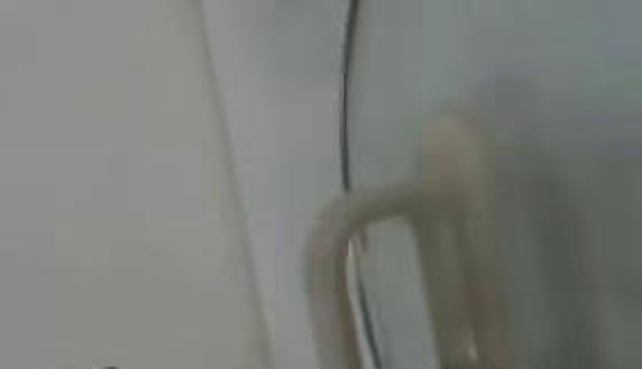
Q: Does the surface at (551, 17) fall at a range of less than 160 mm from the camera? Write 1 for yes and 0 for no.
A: 0
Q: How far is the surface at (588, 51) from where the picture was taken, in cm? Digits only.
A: 19.8
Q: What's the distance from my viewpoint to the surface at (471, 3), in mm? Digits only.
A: 237
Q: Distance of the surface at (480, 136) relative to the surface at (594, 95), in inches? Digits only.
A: 2.6
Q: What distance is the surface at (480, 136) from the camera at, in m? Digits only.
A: 0.262
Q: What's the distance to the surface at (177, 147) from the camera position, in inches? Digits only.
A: 22.6
